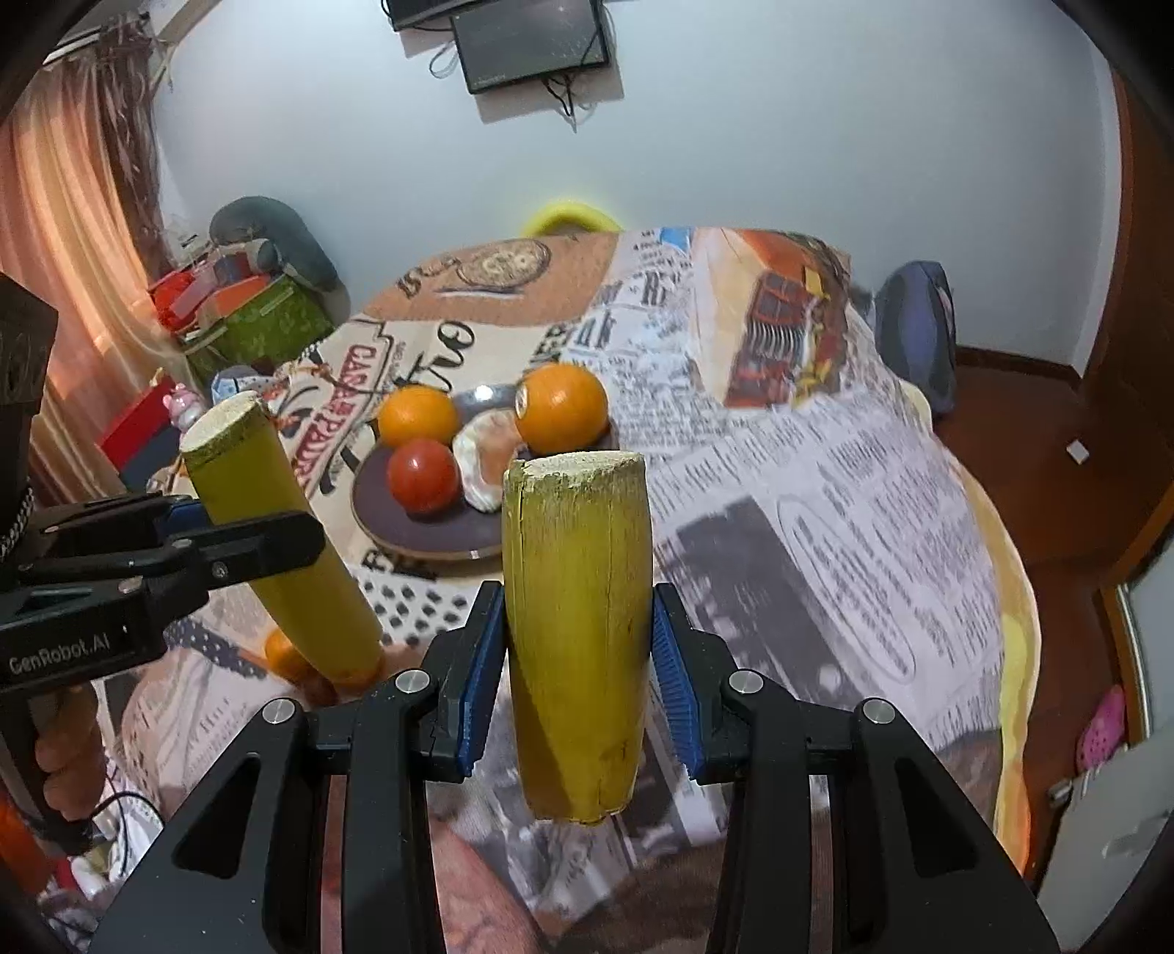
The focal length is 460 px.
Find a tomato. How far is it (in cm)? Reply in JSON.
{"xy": [422, 472], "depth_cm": 27.2}
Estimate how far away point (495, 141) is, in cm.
103.2
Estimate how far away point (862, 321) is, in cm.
43.7
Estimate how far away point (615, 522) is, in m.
0.099
